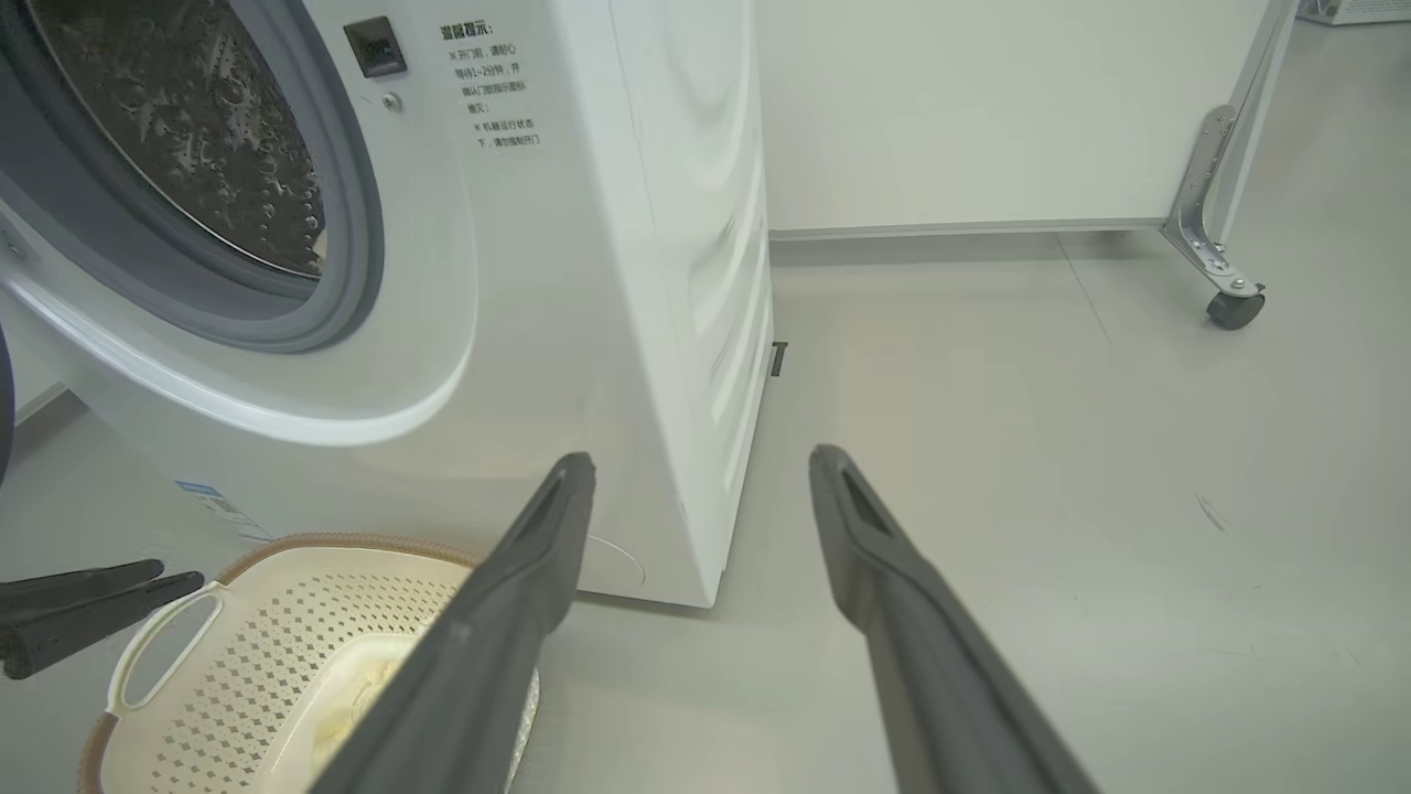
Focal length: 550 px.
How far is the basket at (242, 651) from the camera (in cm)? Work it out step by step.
Physical size ~ 16.4 cm
Opposite edges: (177, 601), (326, 714)
Size in pixels = sqrt((326 - 177)**2 + (714 - 601)**2) = 187 px
Depth = focal length * physical size / size in pixels = 550 * 16.4 / 187 = 48.2 cm
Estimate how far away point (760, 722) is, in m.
0.44
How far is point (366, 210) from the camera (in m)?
0.29
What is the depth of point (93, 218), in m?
0.37
